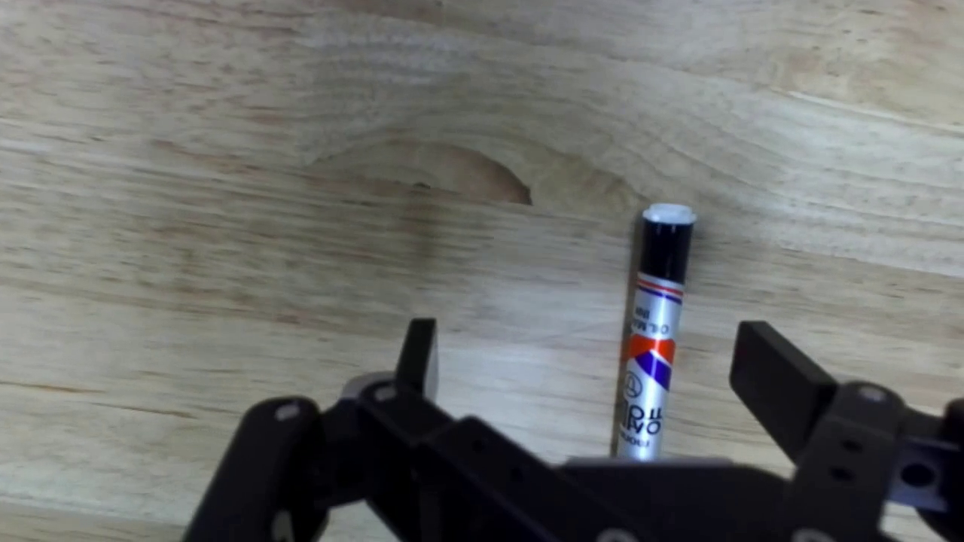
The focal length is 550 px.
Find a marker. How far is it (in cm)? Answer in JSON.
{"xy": [667, 219], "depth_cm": 17.5}
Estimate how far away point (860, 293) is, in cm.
19.9
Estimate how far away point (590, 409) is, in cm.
21.2
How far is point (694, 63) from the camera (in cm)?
17.7
